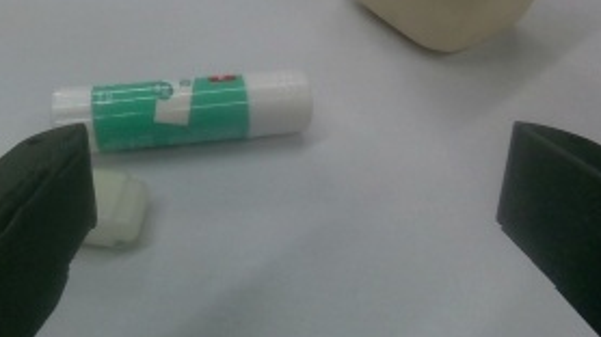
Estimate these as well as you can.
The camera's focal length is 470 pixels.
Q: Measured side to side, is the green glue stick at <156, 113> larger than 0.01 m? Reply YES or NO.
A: YES
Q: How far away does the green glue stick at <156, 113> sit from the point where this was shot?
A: 17 cm
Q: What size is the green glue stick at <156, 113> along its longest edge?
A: 9 cm
